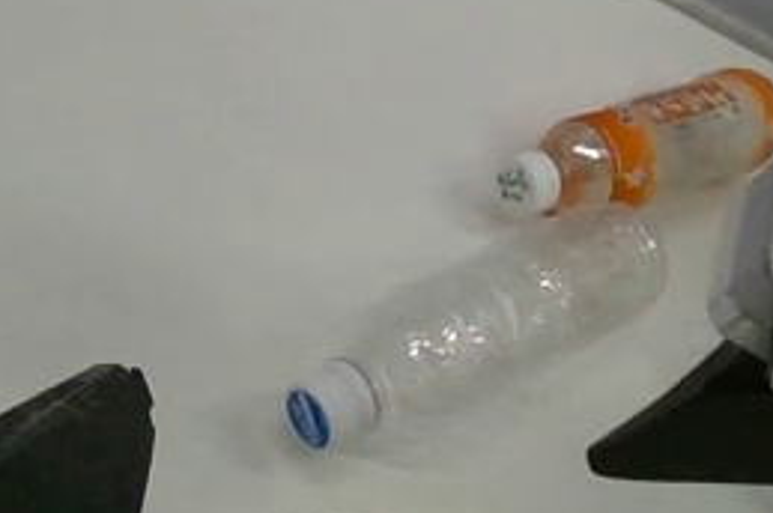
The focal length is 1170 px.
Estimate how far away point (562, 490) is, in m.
0.537
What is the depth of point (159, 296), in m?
0.472
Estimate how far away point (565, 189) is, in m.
0.601
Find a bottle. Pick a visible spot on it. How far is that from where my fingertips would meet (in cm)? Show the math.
Where the fingertips would meet: at (475, 389), depth ≈ 14.9 cm
Bottle: at (687, 138), depth ≈ 64.5 cm
Forward = object depth - fingertip depth = 64.5 - 14.9 = 49.6 cm
Right of the fingertips ≈ 9.7 cm
Down from the fingertips ≈ -8.4 cm
Straight-line distance = √(forward² + right² + down²) = √(49.6² + 9.7² + (-8.4)²) = 51.2 cm
